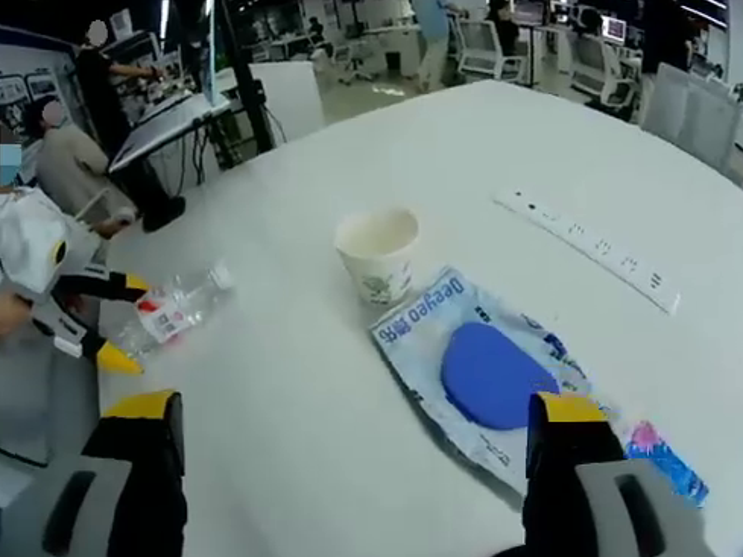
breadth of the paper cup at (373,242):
5.6 cm.
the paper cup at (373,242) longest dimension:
8.3 cm.
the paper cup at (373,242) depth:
29.1 cm.
